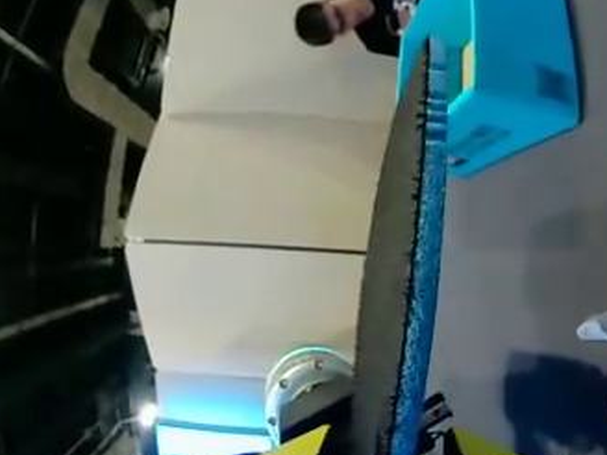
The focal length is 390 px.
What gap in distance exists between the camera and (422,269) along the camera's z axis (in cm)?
6.7

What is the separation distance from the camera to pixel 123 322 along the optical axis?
5.526 m

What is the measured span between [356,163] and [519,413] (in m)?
1.472

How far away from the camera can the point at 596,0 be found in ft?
0.993

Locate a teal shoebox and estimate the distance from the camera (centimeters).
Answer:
[506, 43], 35.3 centimeters

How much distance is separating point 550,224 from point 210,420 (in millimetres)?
1978

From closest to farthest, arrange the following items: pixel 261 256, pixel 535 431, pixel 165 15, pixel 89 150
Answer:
pixel 535 431 < pixel 261 256 < pixel 89 150 < pixel 165 15

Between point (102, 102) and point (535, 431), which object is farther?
point (102, 102)

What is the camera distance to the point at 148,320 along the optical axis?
183.8 cm

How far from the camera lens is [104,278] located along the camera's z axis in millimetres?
5188

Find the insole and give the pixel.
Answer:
[404, 258]

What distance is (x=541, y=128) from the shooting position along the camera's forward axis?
393 millimetres

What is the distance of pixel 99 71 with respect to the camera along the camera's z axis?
4526 millimetres

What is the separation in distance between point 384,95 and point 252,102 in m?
0.642

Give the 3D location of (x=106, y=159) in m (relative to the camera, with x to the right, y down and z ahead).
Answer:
(-2.882, -1.044, 5.089)

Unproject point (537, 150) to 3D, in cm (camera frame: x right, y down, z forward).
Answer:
(30.2, -11.3, 44.4)

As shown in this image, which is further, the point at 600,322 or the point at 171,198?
the point at 171,198

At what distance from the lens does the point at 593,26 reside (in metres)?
0.315

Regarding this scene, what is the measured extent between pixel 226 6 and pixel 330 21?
2.432 feet
